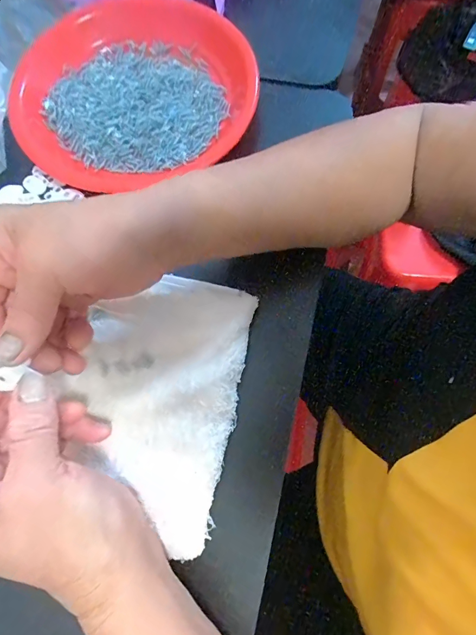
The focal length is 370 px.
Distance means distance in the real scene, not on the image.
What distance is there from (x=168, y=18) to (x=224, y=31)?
6.5 centimetres

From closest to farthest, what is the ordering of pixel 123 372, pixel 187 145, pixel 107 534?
pixel 107 534 → pixel 123 372 → pixel 187 145

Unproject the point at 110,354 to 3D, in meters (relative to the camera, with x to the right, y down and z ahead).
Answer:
(-0.096, 0.029, 0.286)

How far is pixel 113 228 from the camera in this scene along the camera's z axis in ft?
0.698

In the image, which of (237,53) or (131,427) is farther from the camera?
(237,53)

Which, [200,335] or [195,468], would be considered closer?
[195,468]

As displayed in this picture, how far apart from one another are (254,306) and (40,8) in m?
0.417

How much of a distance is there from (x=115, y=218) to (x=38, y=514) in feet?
0.508

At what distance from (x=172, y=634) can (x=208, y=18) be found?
0.496 m

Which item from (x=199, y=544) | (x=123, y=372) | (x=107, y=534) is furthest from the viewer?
(x=123, y=372)

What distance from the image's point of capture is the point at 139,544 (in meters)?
0.204

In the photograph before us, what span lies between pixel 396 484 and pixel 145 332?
210 millimetres

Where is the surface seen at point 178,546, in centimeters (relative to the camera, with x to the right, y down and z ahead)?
(-3.9, 15.2, 24.2)

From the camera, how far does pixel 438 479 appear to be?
0.206 m

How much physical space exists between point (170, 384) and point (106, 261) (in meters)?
0.098

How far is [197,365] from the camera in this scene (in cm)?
27.3

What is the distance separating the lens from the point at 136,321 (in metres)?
0.295

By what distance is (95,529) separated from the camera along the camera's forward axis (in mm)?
183

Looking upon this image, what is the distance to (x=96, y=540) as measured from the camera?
18.2 centimetres

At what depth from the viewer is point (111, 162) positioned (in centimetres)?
35.6

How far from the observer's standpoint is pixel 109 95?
0.366 m

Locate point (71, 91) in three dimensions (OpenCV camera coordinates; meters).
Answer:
(-0.161, -0.220, 0.378)

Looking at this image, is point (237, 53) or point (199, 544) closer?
point (199, 544)
